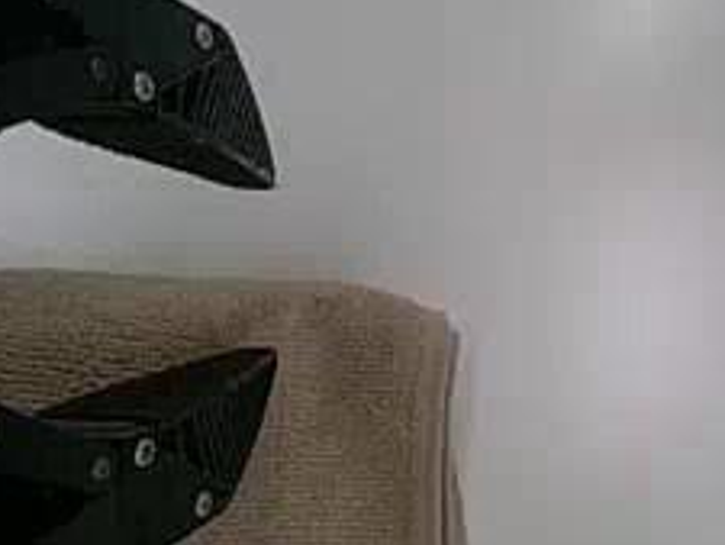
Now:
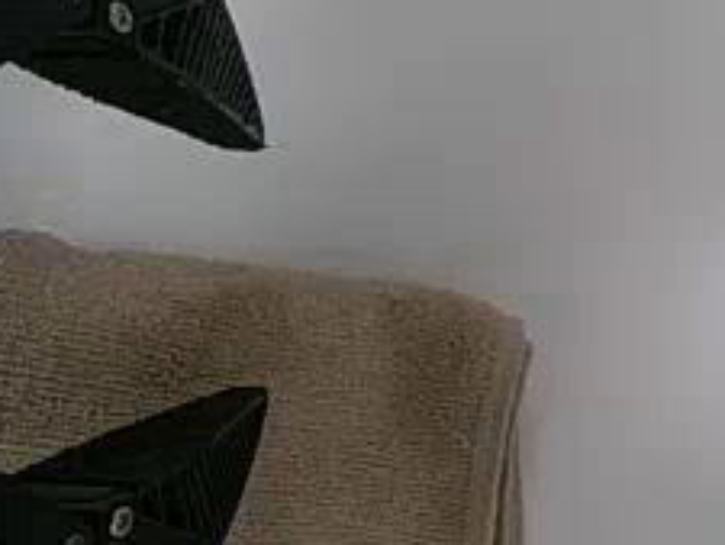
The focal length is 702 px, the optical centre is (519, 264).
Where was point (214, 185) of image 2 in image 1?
[120, 206]
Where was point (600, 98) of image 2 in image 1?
[494, 109]
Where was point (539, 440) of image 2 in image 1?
[476, 432]
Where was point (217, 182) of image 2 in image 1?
[122, 203]
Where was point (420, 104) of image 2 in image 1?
[324, 120]
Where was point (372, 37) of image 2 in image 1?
[268, 55]
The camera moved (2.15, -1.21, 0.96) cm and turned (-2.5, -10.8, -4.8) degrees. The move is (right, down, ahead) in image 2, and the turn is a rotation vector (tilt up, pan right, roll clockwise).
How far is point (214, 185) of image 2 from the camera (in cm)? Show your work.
In image 1: (120, 206)
Lens distortion: small
With the camera's turn undone = (120, 206) rotated by (2.5, 10.8, 4.8) degrees = (285, 156)
Shift in x = 285 - 214 = 71 px
Pixels from centre = 285 - 519 = -234 px
Depth = (focal length · move right - pixels from centre · move ahead) / shift = (702 · 2.15 - (-234) · 0.96) / 71 = (1509.3 - (-224.64)) / 71 = 1733.94 / 71 = 24.4 cm
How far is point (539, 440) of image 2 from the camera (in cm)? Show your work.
In image 1: (476, 432)
Lens distortion: small
With the camera's turn undone = (476, 432) rotated by (2.5, 10.8, 4.8) degrees = (596, 402)
Shift in x = 596 - 539 = 57 px
Pixels from centre = 596 - 519 = 77 px
Depth = (focal length · move right - pixels from centre · move ahead) / shift = (702 · 2.15 - 77 · 0.96) / 57 = (1509.3 - 73.92) / 57 = 1435.38 / 57 = 25.2 cm
